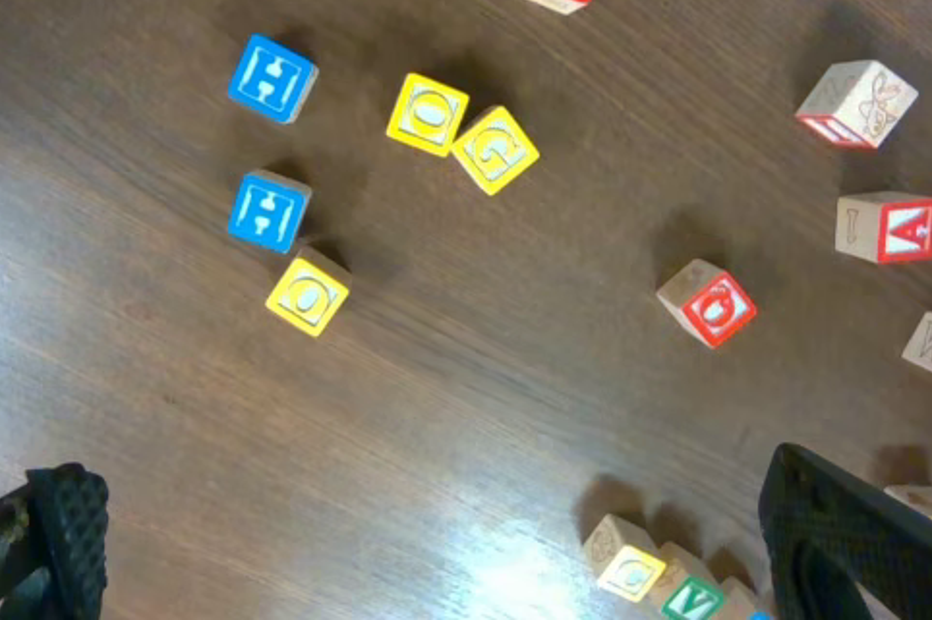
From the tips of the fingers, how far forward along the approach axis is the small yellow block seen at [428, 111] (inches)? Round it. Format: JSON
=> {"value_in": 9}
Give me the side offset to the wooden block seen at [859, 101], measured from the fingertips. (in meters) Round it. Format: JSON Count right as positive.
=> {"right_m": 0.21}
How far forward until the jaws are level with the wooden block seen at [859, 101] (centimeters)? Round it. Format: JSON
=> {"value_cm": 23}
